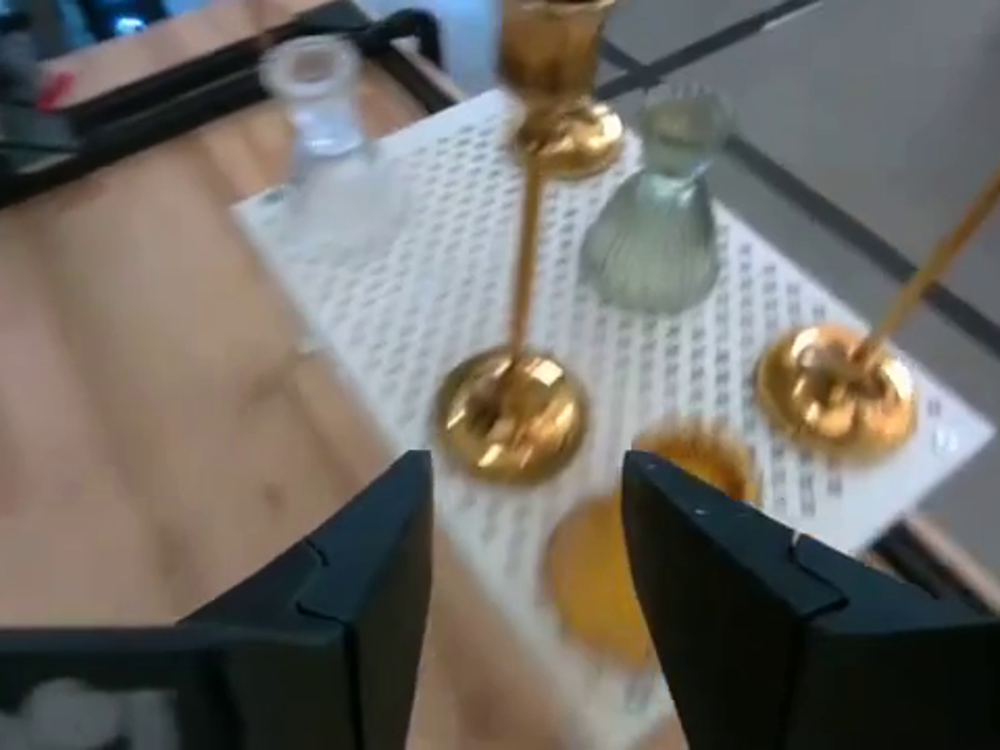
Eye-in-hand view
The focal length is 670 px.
Estimate the straight-line distance from the gripper tips to the tall brass candlestick @ x=836, y=392. Say it as you would aloud.

Twenty-two centimetres.

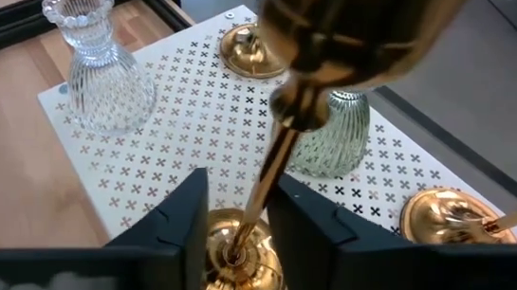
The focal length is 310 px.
Estimate the straight-line distance from the gripper tips to the tall brass candlestick @ x=355, y=16. Say it as you would aloud.

Seven centimetres.

